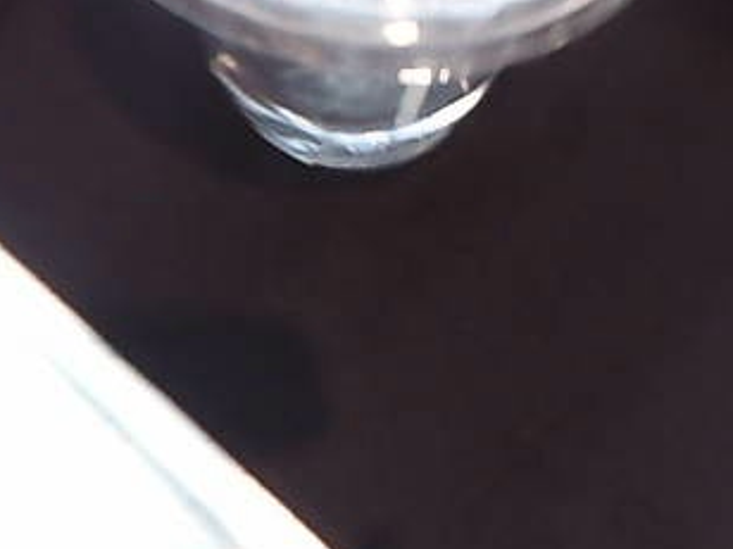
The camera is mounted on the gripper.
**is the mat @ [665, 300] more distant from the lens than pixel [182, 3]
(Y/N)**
Y

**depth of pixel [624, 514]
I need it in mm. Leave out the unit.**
229

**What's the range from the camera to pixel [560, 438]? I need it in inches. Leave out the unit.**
9.1

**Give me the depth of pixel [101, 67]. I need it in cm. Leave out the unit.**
23.4

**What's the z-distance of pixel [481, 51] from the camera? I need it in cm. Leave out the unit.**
13.4

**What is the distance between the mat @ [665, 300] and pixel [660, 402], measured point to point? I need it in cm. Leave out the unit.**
2.3

